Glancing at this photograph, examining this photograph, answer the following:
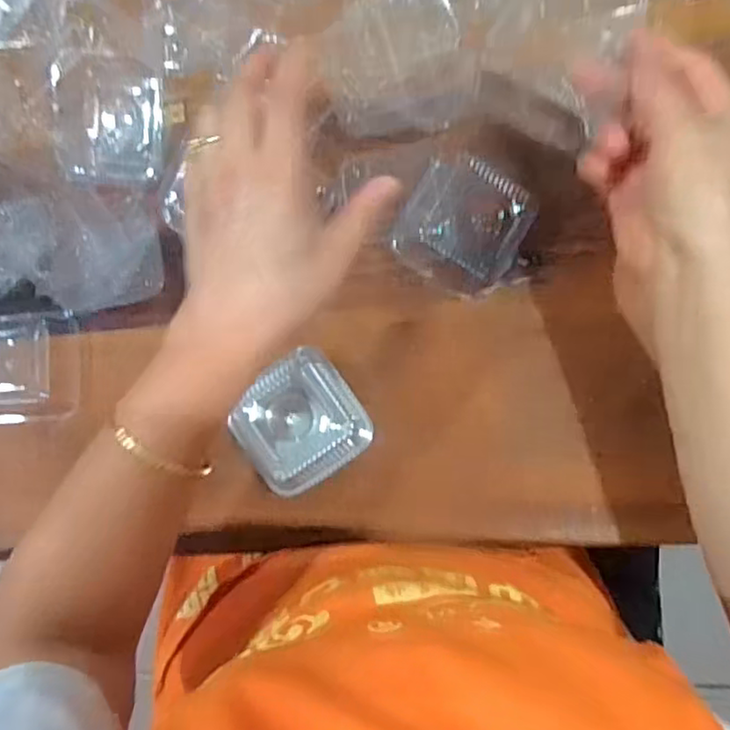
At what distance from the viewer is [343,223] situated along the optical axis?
0.346m

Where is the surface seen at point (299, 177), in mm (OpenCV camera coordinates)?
(-34, -94, 333)

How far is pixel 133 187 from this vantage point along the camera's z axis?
0.473m

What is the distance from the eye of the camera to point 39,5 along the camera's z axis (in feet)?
1.538

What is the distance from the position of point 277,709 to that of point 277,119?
0.271m

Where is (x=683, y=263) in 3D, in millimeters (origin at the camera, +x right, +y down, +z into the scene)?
(157, -49, 342)

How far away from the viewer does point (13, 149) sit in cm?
47.1

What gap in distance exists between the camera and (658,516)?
42.9 cm

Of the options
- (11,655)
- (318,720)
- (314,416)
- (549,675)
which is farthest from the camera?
(314,416)

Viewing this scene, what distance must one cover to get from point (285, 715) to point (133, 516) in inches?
6.19

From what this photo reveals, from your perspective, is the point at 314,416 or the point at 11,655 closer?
the point at 11,655

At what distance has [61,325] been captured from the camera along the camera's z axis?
1.570 ft

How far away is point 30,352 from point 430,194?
320 millimetres

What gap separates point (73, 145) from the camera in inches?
18.53

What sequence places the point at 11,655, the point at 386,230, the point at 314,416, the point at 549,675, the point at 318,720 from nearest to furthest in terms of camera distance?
the point at 318,720
the point at 549,675
the point at 11,655
the point at 314,416
the point at 386,230

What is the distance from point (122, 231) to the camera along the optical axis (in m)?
0.476

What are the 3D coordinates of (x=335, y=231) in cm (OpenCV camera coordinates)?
(-1.7, -6.9, 34.4)

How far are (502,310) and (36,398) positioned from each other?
35.8cm

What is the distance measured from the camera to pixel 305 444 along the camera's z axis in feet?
1.356

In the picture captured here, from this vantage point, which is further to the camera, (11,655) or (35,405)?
(35,405)

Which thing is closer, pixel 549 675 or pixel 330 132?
pixel 549 675

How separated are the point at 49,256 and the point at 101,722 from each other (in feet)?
1.151

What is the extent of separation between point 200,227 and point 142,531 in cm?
16.8
